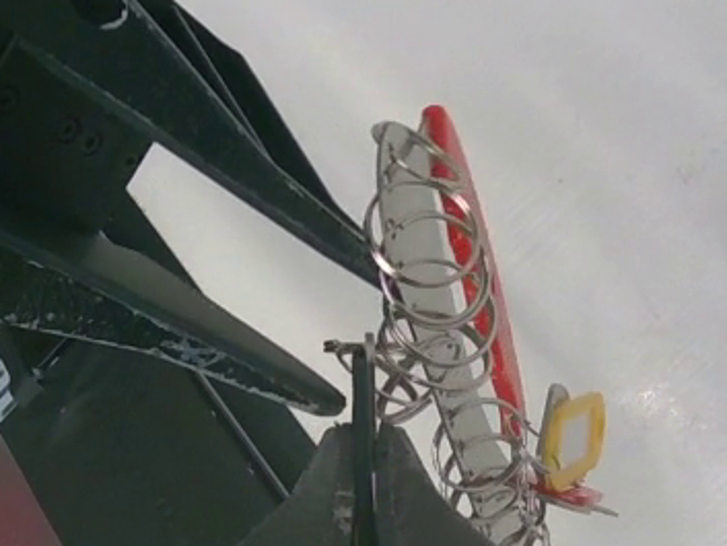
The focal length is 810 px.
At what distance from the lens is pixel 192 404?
45.5cm

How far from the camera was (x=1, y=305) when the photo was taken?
14.9 cm

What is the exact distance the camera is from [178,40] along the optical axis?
0.537 ft

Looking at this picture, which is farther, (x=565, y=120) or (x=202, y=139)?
(x=565, y=120)

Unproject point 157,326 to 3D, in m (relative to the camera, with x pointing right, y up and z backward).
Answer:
(-0.040, -0.011, -0.157)

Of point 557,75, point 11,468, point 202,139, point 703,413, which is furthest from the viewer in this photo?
point 11,468

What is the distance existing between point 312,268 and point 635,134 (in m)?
0.181

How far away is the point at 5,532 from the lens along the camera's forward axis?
484mm

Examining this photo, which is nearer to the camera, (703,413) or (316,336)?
(703,413)

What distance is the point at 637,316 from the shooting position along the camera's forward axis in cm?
37.6

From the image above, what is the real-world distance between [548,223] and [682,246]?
6.4 centimetres

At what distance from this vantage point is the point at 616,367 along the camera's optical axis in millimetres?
375

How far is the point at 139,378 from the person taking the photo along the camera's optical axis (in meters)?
0.470

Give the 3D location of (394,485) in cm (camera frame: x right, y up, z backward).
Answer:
(0.4, -2.9, -10.8)

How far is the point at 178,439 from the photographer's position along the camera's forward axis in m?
0.452

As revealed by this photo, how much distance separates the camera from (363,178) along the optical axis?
44.6cm

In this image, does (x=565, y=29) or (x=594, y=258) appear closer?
(x=594, y=258)

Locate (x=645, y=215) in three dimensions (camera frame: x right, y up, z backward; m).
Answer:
(0.135, 0.027, -0.385)

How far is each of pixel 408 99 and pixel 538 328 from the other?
145 millimetres

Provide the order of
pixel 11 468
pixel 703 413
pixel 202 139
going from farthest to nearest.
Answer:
pixel 11 468
pixel 703 413
pixel 202 139

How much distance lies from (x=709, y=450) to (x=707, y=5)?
0.698 feet

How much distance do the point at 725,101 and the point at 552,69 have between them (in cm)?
8.5
